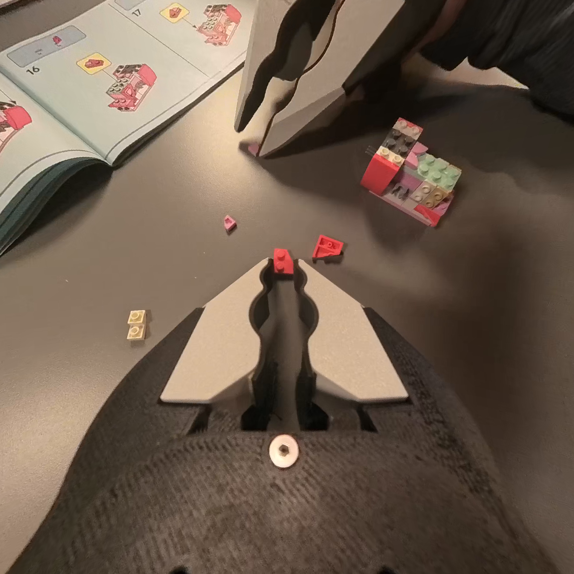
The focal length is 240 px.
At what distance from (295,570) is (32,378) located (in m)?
0.170

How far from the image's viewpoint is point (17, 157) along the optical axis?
13.6cm

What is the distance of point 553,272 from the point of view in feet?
0.546

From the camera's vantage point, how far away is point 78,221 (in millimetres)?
154

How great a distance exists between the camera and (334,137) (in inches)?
7.19

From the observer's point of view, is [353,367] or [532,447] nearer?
[353,367]

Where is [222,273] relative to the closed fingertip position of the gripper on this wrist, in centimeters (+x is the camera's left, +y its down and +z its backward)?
(4.1, 0.7, 0.0)

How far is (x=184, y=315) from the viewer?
145mm

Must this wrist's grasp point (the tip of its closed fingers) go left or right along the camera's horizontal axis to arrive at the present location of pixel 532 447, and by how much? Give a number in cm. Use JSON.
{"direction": "right", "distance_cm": 14.1}

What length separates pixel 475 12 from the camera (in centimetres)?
15.7

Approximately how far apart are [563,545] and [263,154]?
0.285 m

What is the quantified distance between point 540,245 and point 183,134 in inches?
10.55

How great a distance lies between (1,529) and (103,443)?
139 millimetres

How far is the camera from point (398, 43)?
0.121 m

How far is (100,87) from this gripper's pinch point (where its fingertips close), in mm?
191

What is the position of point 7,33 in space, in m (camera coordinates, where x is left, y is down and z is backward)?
(0.216, -0.196, -0.186)

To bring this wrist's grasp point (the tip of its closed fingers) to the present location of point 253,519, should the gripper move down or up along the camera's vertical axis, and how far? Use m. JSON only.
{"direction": "down", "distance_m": 0.055}

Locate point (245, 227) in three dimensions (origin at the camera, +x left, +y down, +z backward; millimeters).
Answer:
(28, -39, -161)

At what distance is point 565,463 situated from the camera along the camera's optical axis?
5.42 inches

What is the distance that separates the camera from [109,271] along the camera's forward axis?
5.84 inches

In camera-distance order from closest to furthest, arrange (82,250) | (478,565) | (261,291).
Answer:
(478,565) → (261,291) → (82,250)

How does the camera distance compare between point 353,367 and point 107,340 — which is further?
point 107,340

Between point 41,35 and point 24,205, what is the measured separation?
156mm

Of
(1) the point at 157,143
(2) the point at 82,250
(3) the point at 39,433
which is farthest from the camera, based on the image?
(1) the point at 157,143

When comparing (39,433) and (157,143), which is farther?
(157,143)

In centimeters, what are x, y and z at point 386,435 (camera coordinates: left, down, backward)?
(-2.3, 3.5, -5.7)

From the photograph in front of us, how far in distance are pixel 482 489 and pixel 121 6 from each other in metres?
0.358
